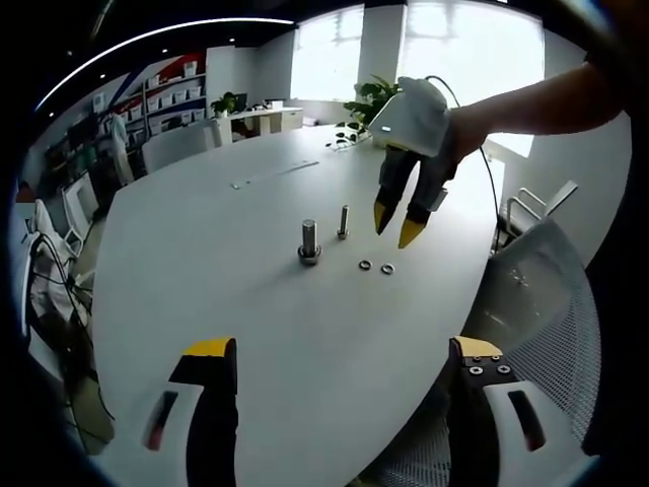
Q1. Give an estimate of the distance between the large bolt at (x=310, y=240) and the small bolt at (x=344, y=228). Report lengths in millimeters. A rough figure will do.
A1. 83 mm

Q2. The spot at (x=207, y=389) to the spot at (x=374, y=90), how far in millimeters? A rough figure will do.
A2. 1008 mm

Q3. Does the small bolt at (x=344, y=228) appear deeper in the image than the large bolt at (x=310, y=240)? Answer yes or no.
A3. Yes

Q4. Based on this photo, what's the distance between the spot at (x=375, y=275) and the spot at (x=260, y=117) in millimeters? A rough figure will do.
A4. 3111 mm

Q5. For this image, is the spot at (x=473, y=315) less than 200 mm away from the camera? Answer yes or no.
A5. No

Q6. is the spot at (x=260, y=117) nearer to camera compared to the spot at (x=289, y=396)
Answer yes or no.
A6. No

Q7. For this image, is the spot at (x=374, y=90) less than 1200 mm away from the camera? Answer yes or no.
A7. Yes

